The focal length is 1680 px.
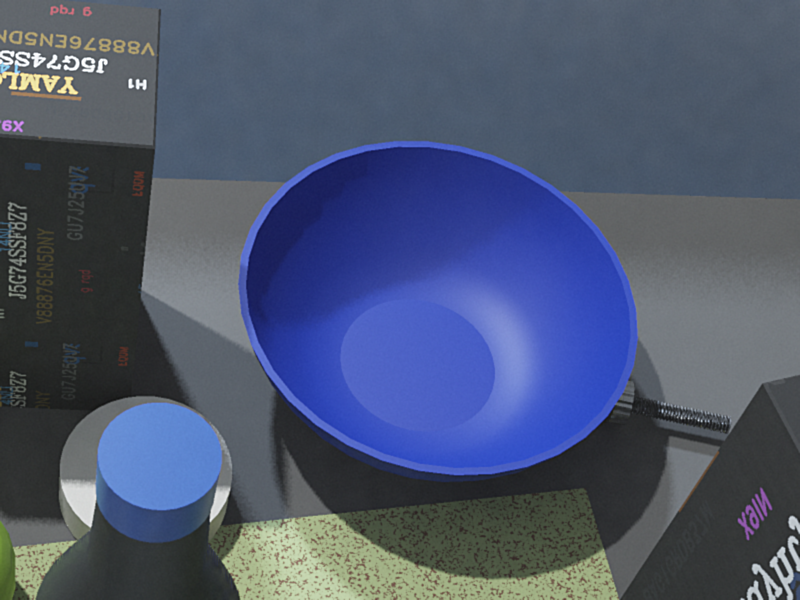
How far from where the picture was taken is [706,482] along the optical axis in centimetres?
53.5

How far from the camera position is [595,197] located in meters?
0.80

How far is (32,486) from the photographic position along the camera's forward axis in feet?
2.15

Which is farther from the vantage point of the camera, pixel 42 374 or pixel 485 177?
pixel 485 177

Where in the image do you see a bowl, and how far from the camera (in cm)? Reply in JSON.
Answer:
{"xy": [437, 310], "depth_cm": 73.5}

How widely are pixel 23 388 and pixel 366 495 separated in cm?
14.3

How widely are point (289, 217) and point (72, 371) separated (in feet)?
0.37

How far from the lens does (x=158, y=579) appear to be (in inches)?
16.97

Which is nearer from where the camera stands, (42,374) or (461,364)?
(42,374)

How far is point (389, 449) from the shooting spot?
2.244ft

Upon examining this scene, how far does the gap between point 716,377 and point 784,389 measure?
25.6cm

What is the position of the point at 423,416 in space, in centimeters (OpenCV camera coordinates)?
(1.0, 4.9, 70.2)

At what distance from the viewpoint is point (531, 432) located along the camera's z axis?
69.1 centimetres

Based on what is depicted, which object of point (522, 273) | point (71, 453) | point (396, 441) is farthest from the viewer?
point (522, 273)

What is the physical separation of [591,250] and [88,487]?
233 millimetres

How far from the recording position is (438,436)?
0.70 meters

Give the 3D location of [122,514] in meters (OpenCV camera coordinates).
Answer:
(-0.067, 0.052, 0.407)

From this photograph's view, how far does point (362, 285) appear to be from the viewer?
2.407 ft
